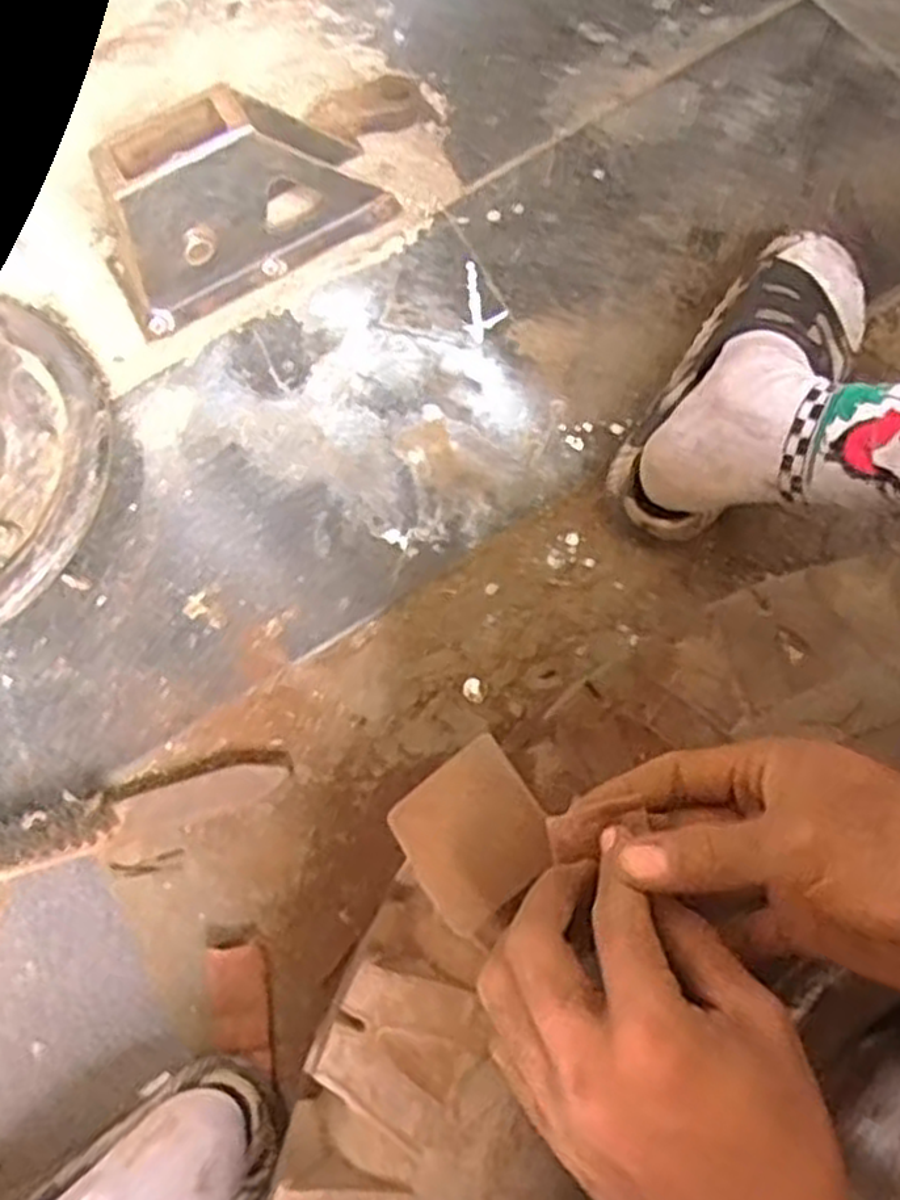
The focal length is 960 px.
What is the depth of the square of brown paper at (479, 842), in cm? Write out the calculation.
Endpoints: (403, 798), (500, 931)
Real size: about 7.2 cm
Size in pixels = sqrt((500 - 403)^2 + (931 - 798)^2) = 165 px
Depth = focal length * real size / size in pixels = 960 * 7.2 / 165 = 41.9 cm
